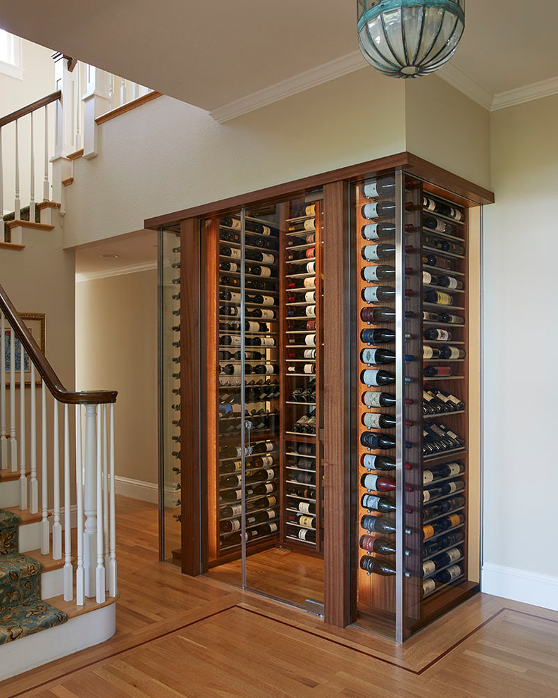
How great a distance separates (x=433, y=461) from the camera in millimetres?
3631

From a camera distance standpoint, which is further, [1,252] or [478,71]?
[1,252]

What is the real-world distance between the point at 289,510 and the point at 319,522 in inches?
11.1

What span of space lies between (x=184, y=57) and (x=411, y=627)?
3.33m

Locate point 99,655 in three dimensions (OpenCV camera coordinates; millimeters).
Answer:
(-910, 1553, 3092)

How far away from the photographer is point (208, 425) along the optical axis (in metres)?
4.28

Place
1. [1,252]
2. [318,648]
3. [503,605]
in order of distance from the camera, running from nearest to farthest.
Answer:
1. [318,648]
2. [503,605]
3. [1,252]

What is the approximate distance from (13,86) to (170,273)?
4266 mm

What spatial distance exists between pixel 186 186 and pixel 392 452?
239 centimetres

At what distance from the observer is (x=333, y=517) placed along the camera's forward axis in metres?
3.46

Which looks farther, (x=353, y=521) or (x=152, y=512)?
(x=152, y=512)

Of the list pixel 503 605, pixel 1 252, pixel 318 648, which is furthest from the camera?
pixel 1 252

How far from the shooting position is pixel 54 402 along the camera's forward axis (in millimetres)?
3242

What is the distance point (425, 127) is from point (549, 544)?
2547mm

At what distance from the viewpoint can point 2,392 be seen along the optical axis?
3732mm

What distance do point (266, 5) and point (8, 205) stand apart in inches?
179

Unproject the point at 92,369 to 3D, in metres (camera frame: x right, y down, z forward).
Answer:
(-2.32, 0.26, 7.59)

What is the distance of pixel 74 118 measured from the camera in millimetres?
5719

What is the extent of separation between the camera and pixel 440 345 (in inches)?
146

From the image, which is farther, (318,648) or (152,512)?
(152,512)

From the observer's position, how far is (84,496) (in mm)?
3586

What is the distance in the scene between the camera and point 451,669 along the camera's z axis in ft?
9.64

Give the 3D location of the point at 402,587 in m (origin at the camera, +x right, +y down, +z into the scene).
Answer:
(0.66, 1.28, 3.26)
